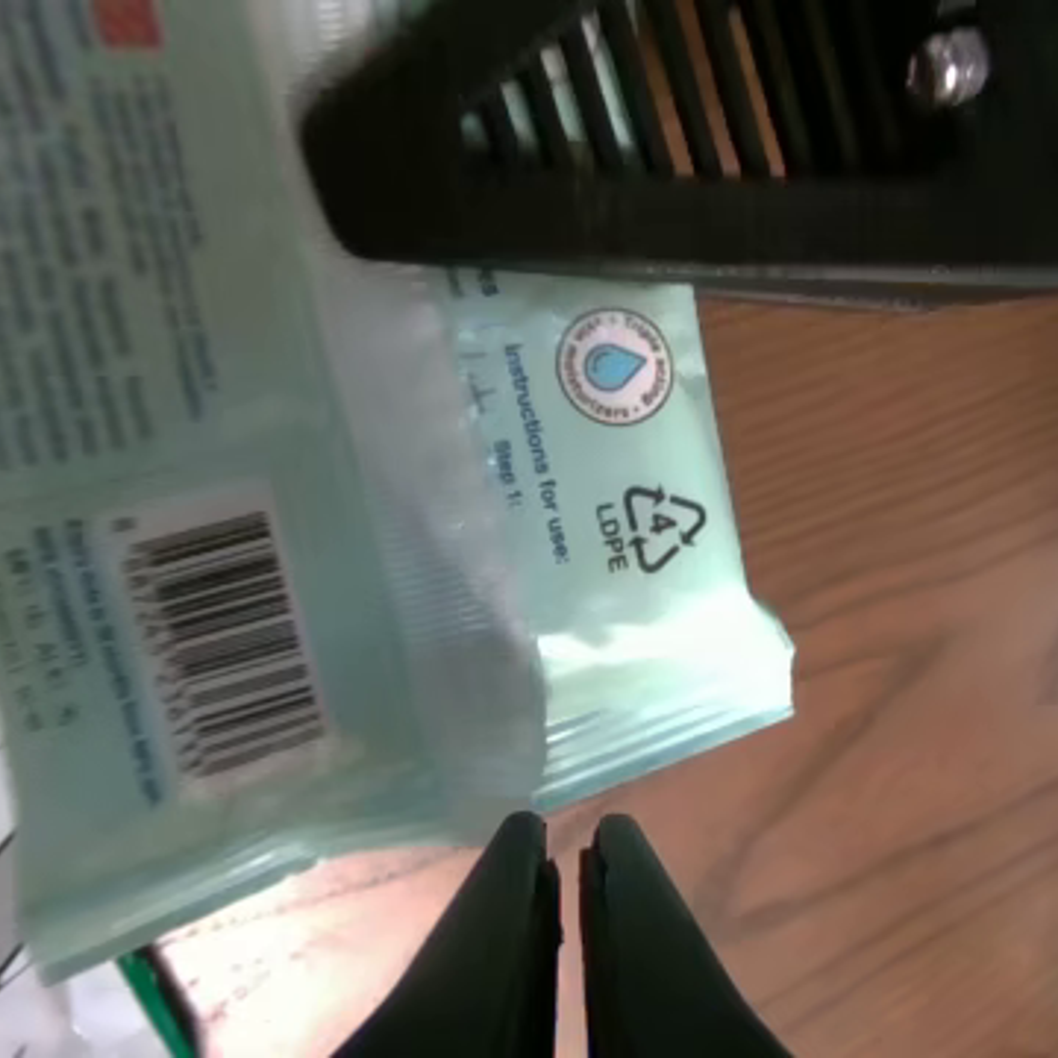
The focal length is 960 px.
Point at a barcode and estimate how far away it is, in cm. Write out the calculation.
Position in the image: (210, 589)
Edge pixels: (193, 529), (255, 759)
Apparent span = √((255 − 193)² + (759 − 529)²) = 238 px
Physical span ≈ 2.4 cm
Distance from the camera = focal length × physical span / apparent span = 960 × 2.4 / 238 = 9.7 cm
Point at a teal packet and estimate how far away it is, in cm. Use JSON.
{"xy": [371, 615], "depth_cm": 9.4}
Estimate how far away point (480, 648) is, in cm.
9.6
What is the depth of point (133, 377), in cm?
8.9
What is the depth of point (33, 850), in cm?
9.2
